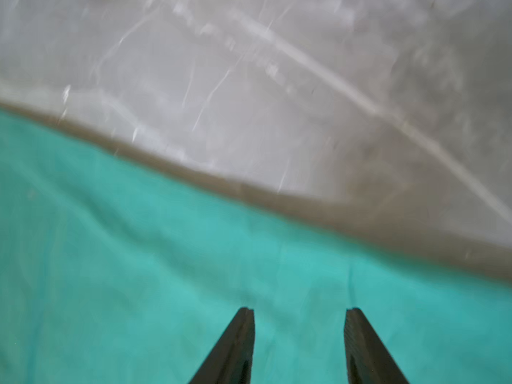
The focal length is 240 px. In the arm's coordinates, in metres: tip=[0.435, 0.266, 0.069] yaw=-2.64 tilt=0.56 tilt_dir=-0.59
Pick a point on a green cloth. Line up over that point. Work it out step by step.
Green cloth: at (102, 267)
Where the gripper would land: (318, 272)
Error right in the picture: about -0.170 m
Error up in the picture: about -0.011 m (measured in the arm's xy plane; from this camera angle, the point appears above the landing spot)
Picture right, in the arm's axes = (cos(yaw), sin(yaw)) = (cos(-2.64), sin(-2.64)) = (-0.877, -0.481)
Picture up, in the arm's axes = (-sin(yaw), cos(yaw)) = (0.481, -0.877)
Move = error right * picture right + error up * picture up = -0.170 * (-0.877, -0.481) + (-0.011) * (0.481, -0.877) = (0.144, 0.091) m
New position = tip + move = (0.435, 0.266) + (0.144, 0.091) = (0.579, 0.357) m
Distance to move = sqrt(0.144^2 + 0.091^2) = 0.170 m
Lined up before moving (within 0.02 m)? 0.170 >= 0.02, so no
